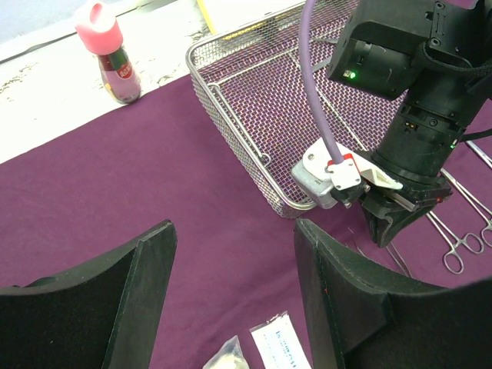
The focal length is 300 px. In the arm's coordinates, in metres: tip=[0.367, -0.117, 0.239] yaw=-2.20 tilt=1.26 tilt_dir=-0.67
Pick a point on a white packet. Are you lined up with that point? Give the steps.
White packet: at (229, 357)
Going straight down, the gripper lands at: (222, 273)
Offset right in the image: about 0.008 m
Offset up in the image: about -0.086 m
Image right, in the arm's axes = (cos(yaw), sin(yaw)) = (cos(-2.20), sin(-2.20)) = (-0.589, -0.808)
Image up, in the arm's axes = (-sin(yaw), cos(yaw)) = (0.808, -0.589)
Move = offset right * image right + offset up * image up = 0.008 * (-0.589, -0.808) + (-0.086) * (0.808, -0.589) = (-0.074, 0.044) m
Target = tip + move = (0.367, -0.117) + (-0.074, 0.044) = (0.293, -0.073) m
Distance to move = sqrt((-0.074)^2 + 0.044^2) = 0.086 m
Lined up (within 0.02 m)? 0.086 >= 0.02, so no
